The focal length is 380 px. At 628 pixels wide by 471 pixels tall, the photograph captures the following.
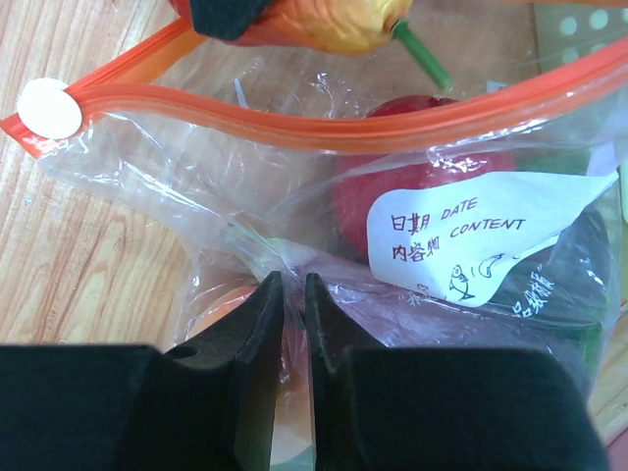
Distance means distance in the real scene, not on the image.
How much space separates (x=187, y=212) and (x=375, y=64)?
11.5 cm

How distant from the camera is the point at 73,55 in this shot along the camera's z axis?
0.484 feet

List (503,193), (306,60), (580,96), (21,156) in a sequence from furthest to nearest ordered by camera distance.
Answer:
1. (306,60)
2. (21,156)
3. (503,193)
4. (580,96)

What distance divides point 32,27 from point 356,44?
13.0 centimetres

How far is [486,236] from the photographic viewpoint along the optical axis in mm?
134

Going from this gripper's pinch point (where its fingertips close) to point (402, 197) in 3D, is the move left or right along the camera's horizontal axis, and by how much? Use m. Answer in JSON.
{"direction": "right", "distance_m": 0.038}

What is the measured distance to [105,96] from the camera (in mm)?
144

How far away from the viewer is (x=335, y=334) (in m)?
0.086

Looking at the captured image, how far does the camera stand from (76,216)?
0.534 ft

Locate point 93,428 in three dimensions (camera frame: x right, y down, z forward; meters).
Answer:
(-0.017, 0.015, 0.029)

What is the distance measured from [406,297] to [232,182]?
0.308 ft

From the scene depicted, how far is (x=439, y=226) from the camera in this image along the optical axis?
0.132 metres

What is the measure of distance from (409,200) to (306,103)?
0.080 m

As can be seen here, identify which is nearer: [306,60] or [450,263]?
[450,263]

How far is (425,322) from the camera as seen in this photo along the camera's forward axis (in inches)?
5.83

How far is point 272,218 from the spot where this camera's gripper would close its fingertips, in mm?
46

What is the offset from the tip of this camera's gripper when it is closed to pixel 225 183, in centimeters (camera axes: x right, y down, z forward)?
(-3.4, -4.2, 2.9)

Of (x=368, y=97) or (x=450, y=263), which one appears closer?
(x=450, y=263)

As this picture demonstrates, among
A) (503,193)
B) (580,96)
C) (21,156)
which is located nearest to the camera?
(580,96)

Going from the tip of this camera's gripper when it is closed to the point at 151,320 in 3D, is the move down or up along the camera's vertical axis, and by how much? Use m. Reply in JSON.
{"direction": "down", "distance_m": 0.023}

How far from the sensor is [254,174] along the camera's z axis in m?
0.181

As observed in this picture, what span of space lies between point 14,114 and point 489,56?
0.737ft

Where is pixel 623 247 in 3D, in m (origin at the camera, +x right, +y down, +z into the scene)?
(0.182, 0.009, 0.220)

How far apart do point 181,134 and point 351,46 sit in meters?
0.104

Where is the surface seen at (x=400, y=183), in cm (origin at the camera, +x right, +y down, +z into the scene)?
(3.2, -1.7, 13.4)

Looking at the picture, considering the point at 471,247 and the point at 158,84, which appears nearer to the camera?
the point at 471,247

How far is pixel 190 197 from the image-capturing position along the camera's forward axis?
17.5cm
